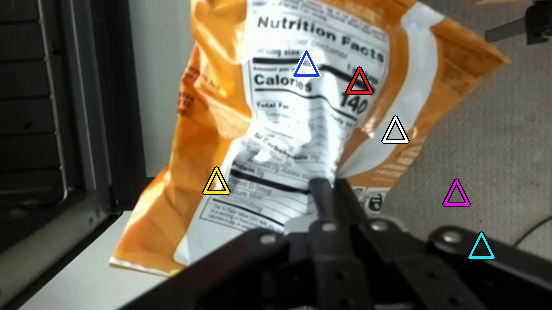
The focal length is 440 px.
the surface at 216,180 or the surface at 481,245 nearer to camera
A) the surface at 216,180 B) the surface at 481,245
B) the surface at 481,245
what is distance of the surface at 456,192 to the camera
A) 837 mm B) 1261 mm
B) 1261 mm
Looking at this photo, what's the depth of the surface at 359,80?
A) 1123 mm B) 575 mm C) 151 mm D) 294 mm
C) 151 mm
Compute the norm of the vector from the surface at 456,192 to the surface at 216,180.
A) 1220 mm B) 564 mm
A) 1220 mm
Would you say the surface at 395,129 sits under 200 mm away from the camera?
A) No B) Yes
B) Yes
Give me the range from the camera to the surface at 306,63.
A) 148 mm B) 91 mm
A) 148 mm
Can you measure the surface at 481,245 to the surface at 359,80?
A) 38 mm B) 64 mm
B) 64 mm
